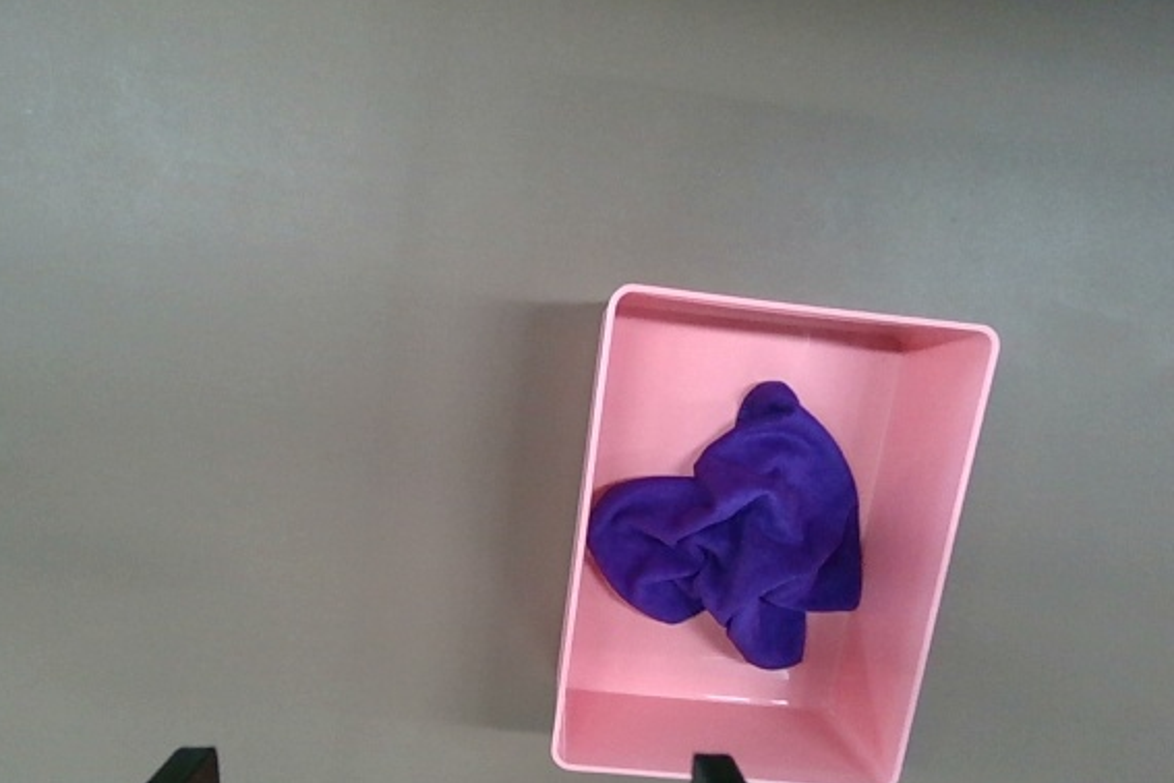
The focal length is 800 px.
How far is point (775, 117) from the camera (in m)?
0.539
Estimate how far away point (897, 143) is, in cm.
54.3
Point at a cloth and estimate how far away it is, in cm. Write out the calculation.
Location: (738, 529)
Edges: (646, 614), (852, 472)
Size in pixels = √((852 − 646)² + (614 − 472)²) = 250 px
True size ≈ 18.2 cm
Depth = focal length × true size ÷ size in pixels = 800 × 18.2 ÷ 250 = 58.2 cm
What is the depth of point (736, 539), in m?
0.584
